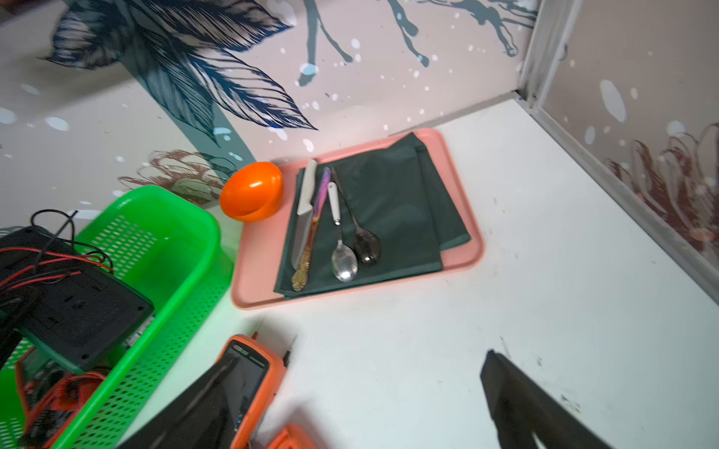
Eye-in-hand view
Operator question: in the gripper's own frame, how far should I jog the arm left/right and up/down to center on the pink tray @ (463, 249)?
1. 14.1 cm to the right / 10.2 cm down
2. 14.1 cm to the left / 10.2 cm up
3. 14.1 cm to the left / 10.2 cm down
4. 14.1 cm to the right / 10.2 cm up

1

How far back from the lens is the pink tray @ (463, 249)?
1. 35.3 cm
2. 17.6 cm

1

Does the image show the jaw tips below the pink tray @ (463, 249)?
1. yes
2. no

1

